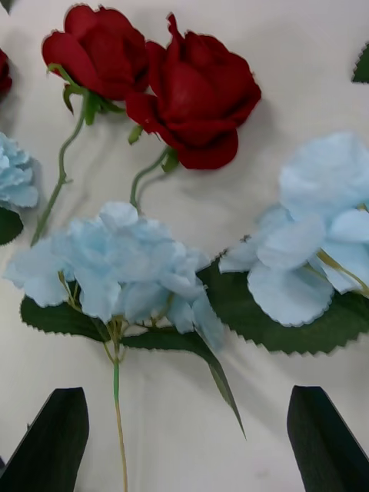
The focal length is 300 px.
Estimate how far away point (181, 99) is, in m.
0.190
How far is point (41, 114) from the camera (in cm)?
35.5
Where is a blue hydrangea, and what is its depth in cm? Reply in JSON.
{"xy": [296, 277], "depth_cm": 14.9}
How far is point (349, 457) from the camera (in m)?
0.074
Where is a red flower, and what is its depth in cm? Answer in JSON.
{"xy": [199, 100], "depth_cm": 18.7}
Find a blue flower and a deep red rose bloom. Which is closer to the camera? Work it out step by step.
Blue flower: pixel (15, 171), depth: about 32.4 cm
Deep red rose bloom: pixel (107, 54), depth: about 23.3 cm
Compare the depths: 23.3 < 32.4
Closer to the camera: deep red rose bloom
